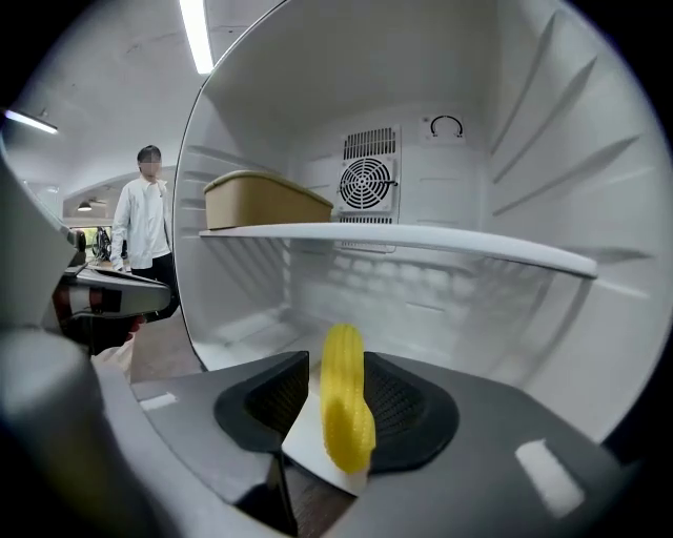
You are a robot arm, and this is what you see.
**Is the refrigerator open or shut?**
The refrigerator is open.

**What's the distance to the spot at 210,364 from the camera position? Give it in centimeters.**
16

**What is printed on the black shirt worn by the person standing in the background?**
The person in the background is wearing a white shirt, not a black one.

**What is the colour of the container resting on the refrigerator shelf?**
Tan brown

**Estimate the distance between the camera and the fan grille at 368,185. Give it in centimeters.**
22

